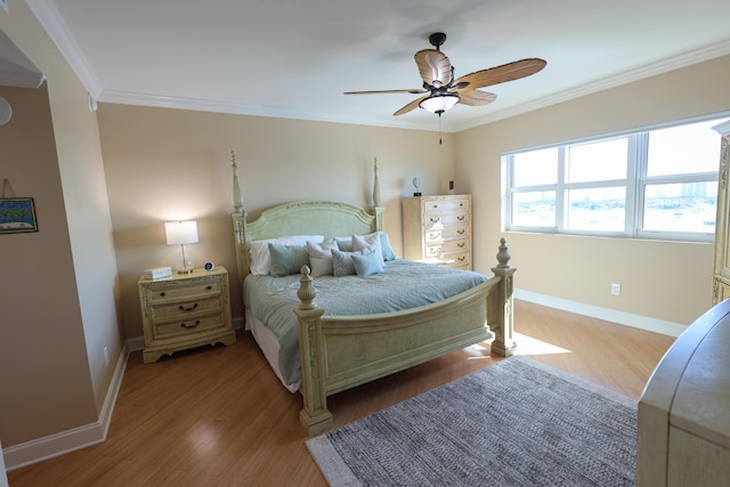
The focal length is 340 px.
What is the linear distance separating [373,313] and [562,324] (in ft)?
7.92

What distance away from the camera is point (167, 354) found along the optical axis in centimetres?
310

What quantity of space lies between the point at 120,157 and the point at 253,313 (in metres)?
1.94

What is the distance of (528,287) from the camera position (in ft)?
14.7

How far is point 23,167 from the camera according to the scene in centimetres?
178

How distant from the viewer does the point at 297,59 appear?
2617mm

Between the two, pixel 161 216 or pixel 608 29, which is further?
pixel 161 216

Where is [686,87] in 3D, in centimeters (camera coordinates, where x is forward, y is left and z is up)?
(291, -274, 133)

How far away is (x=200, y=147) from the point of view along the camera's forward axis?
354cm

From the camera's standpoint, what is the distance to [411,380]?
2.61 m

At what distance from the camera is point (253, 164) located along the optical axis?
12.5ft

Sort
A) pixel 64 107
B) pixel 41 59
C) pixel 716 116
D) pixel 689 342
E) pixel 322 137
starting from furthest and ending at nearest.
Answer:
pixel 322 137 > pixel 716 116 > pixel 64 107 > pixel 41 59 > pixel 689 342

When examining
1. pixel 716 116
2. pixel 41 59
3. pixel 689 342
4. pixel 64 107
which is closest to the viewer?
pixel 689 342

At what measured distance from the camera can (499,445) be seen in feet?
6.17

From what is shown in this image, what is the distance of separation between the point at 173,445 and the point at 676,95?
15.3ft

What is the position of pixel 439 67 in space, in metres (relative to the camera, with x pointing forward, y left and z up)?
(2.09, -0.46, 1.08)

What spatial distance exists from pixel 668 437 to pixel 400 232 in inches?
172

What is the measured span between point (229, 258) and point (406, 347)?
89.8 inches

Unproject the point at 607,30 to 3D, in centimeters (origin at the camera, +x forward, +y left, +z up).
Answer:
(234, -166, 146)

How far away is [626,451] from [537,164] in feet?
11.2

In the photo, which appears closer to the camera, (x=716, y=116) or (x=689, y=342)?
(x=689, y=342)

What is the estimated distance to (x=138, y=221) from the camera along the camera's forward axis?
3.33 metres
